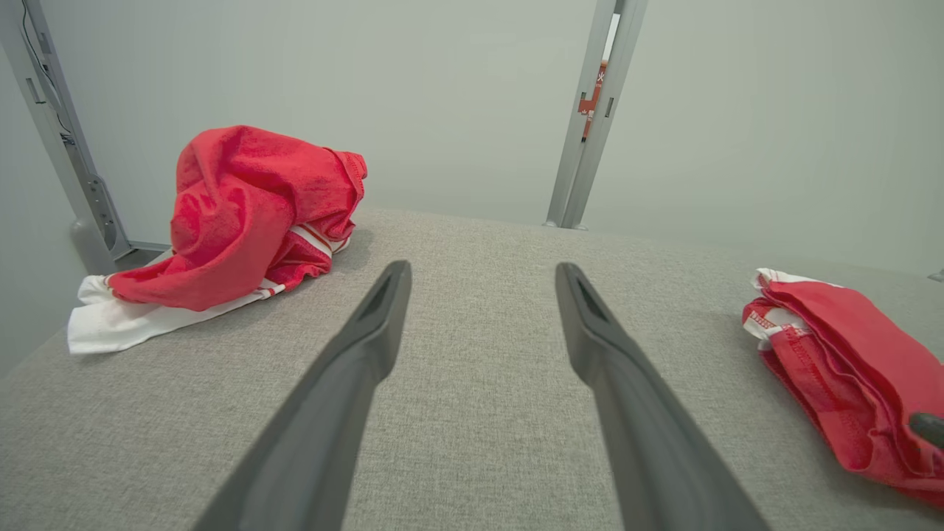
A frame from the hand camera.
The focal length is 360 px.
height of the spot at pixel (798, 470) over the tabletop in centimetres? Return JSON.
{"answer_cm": 0.0}
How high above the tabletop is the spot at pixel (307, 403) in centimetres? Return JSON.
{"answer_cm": 14.0}
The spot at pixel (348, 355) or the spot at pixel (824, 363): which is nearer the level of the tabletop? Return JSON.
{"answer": "spot at pixel (824, 363)"}
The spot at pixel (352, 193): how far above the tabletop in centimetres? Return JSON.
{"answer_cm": 6.7}
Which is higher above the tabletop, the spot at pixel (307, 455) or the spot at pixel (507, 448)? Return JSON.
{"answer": "spot at pixel (307, 455)"}
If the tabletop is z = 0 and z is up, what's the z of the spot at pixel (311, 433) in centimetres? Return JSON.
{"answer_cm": 13.9}
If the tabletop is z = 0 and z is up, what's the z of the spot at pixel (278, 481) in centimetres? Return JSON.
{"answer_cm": 13.9}
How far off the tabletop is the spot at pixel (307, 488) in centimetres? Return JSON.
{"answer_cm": 13.7}
